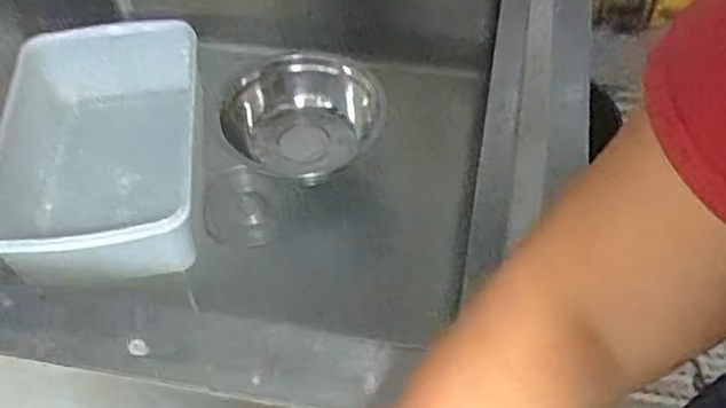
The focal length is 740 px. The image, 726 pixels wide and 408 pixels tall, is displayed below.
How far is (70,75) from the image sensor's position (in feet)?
2.732

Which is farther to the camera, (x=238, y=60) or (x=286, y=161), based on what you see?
(x=238, y=60)

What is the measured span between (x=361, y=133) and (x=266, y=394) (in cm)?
37.3

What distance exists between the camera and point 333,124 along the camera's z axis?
2.783 feet

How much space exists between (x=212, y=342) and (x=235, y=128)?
13.54 inches

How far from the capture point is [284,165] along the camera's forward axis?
2.668 feet

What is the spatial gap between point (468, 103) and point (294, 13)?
1.146ft

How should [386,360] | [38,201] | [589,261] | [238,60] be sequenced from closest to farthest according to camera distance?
[589,261], [386,360], [38,201], [238,60]

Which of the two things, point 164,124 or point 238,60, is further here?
point 238,60

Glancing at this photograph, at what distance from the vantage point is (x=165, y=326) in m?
0.500

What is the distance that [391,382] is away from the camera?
1.533 feet

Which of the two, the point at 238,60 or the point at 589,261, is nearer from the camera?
the point at 589,261

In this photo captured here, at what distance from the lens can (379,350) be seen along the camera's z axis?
482mm

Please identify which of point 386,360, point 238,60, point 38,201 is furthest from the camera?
point 238,60

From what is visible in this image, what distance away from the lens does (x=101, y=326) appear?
1.670ft

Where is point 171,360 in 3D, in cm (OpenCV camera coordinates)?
(-12.6, 10.2, 48.4)

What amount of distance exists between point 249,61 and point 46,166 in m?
0.274

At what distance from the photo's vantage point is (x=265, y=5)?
110.9cm

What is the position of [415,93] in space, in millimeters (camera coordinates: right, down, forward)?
(64, -136, 912)

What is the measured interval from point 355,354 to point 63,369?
19.4 centimetres

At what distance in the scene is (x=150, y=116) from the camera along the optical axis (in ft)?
2.807

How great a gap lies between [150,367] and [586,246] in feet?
0.988

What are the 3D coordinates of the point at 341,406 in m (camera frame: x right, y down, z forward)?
(-0.013, 0.126, 0.460)
